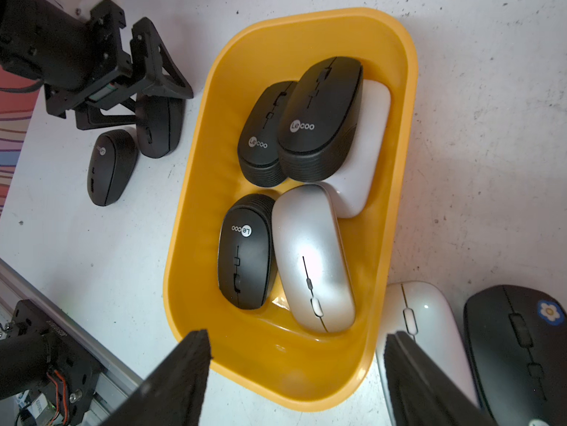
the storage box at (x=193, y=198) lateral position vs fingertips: Left 0.096 meters.
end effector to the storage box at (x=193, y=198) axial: 0.129 meters.
